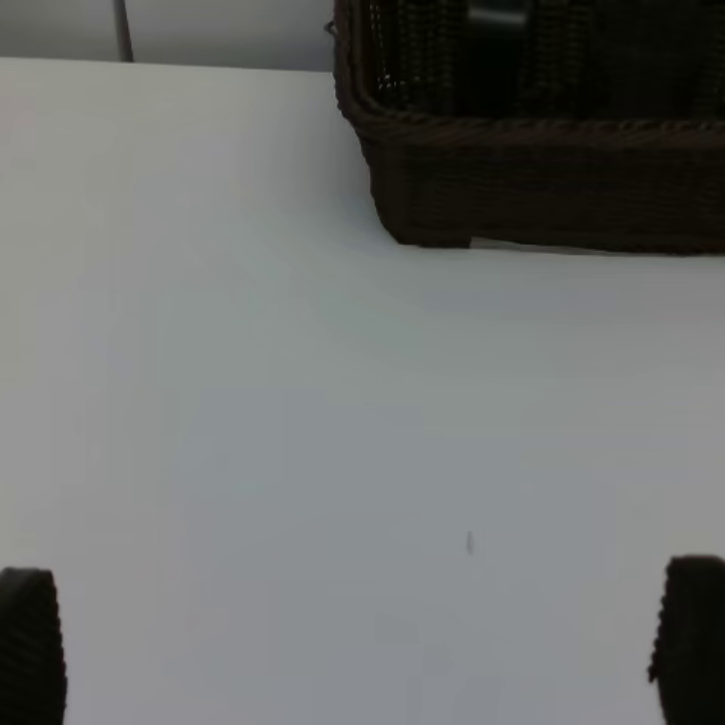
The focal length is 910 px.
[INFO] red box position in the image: no red box in this image
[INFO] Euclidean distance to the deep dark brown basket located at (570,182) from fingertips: 16 in
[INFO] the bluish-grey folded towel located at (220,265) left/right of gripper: not in view
